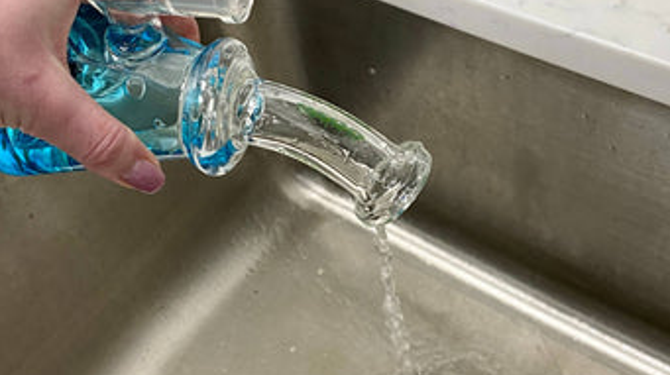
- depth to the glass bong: 713 mm.
